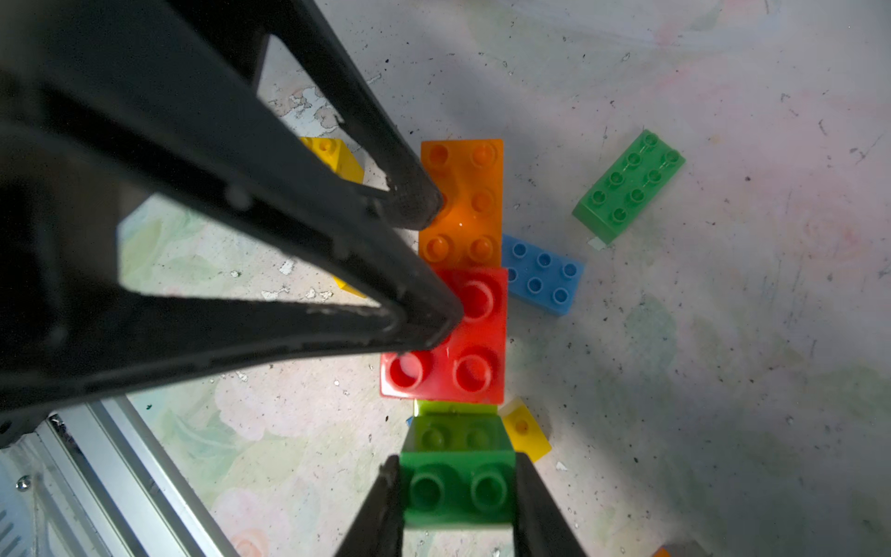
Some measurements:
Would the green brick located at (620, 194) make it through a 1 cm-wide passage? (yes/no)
no
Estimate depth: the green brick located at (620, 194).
~0.203 m
